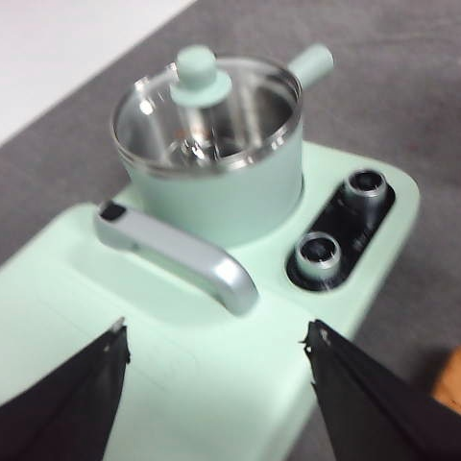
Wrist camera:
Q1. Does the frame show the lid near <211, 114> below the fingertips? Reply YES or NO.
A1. NO.

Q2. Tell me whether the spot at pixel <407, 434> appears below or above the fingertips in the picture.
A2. Below.

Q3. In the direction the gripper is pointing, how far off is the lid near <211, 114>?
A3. Approx. 251 millimeters.

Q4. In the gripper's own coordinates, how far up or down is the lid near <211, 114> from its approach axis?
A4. 36 millimeters up.

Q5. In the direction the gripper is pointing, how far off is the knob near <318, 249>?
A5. Approx. 198 millimeters.

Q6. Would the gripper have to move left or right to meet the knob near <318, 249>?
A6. Right.

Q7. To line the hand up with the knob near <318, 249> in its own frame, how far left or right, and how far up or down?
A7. 75 millimeters right, 57 millimeters down.

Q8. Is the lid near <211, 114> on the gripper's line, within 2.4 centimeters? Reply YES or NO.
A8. NO.

